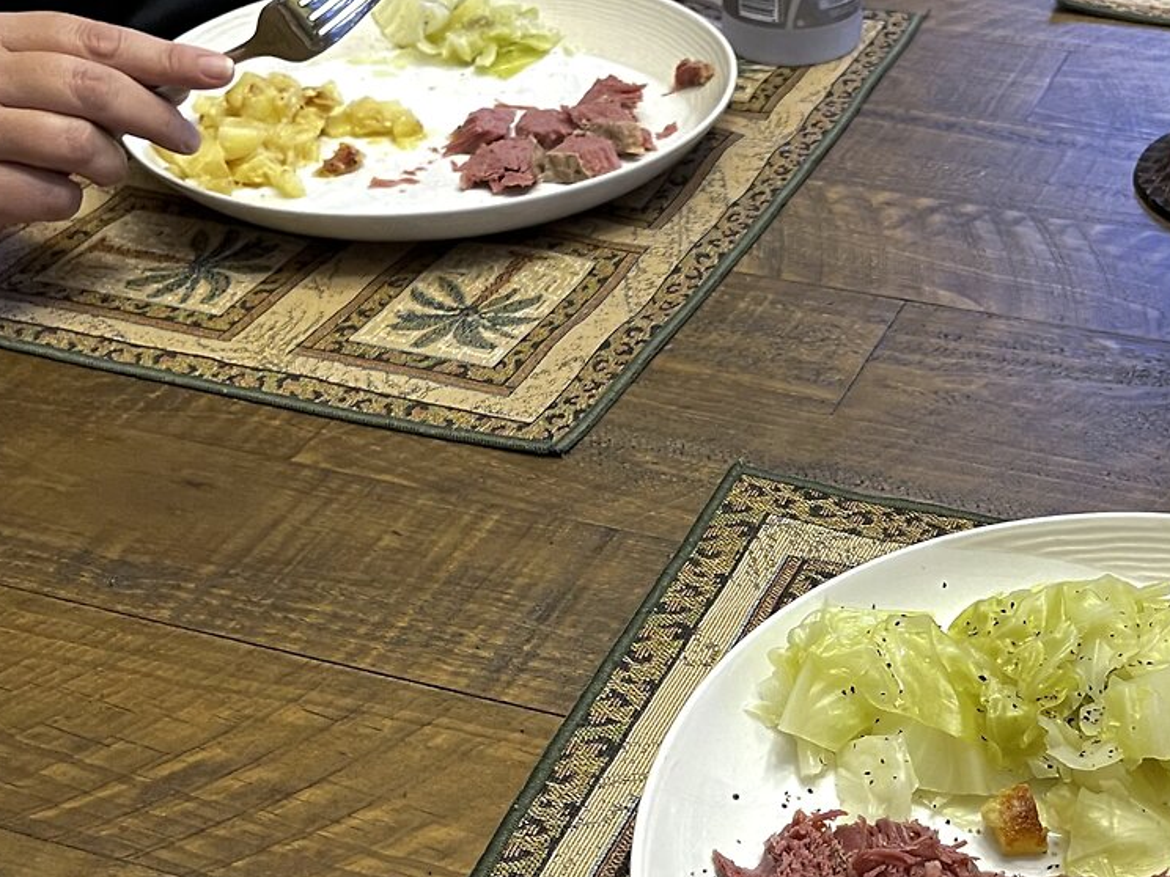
The scene depth at the diced potato at (279, 131) is 98 cm.
The scene depth at the metal fork is 99 cm.
The scene depth at the white ceramic plate at (459, 91) is 104 cm.
The scene depth at the smaller white plate with food at (455, 107) is 103 cm.
In the real world, the longest dimension of the diced potato at (279, 131) is about 10 cm.
